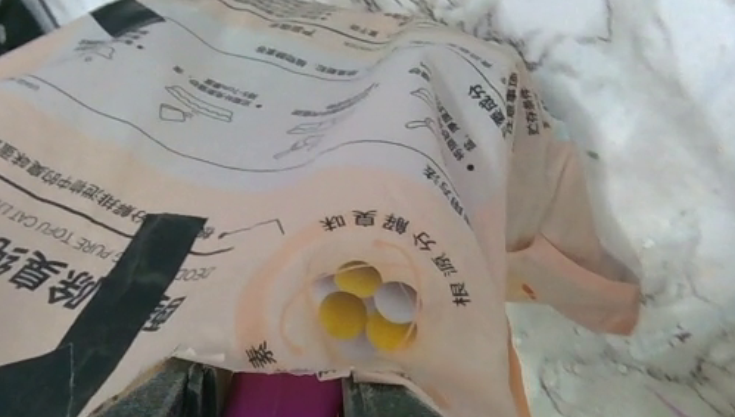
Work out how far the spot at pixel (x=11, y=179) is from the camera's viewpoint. 16.6 centimetres
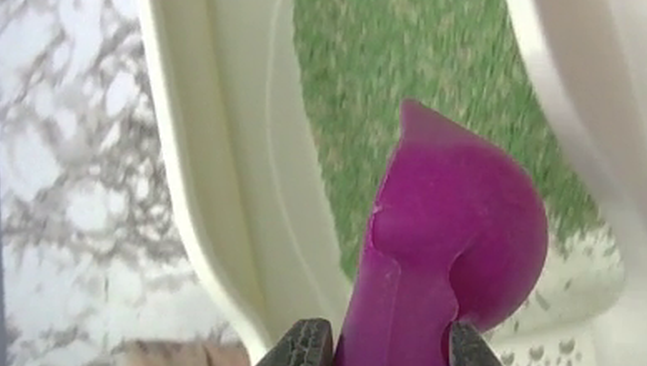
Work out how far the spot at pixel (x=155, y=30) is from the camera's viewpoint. 43.4 centimetres
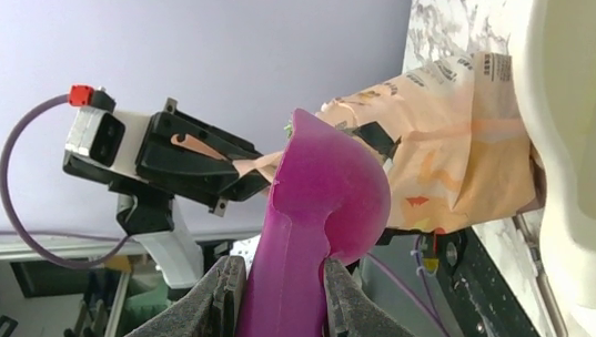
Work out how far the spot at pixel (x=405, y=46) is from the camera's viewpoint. 84.2 centimetres
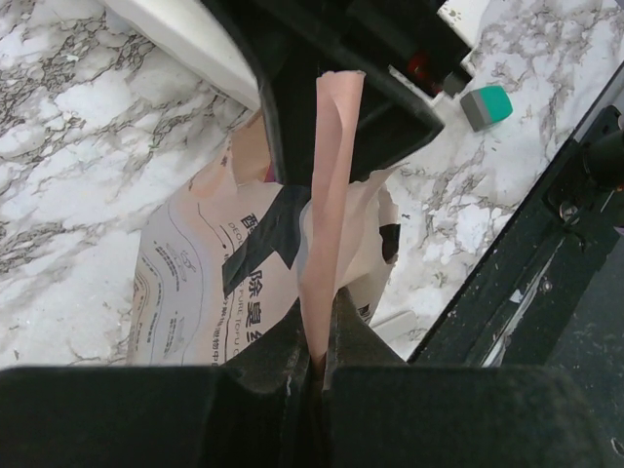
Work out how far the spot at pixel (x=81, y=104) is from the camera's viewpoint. 36.8 centimetres
